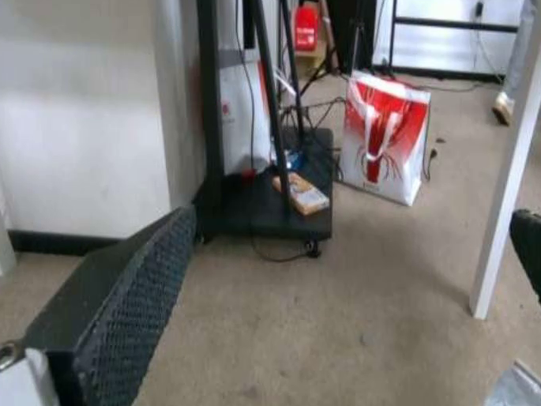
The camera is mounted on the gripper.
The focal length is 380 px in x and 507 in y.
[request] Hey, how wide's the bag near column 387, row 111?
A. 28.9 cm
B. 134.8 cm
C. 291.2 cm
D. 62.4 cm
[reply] A
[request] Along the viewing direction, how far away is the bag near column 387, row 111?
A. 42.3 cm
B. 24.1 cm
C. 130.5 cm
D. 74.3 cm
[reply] C
